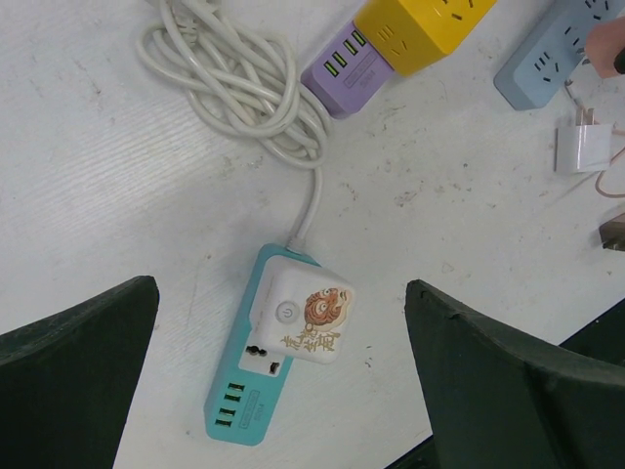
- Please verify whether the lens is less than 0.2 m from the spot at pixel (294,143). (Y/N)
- N
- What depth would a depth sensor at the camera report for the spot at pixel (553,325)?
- 0.443 m
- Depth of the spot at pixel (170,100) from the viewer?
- 0.312 m
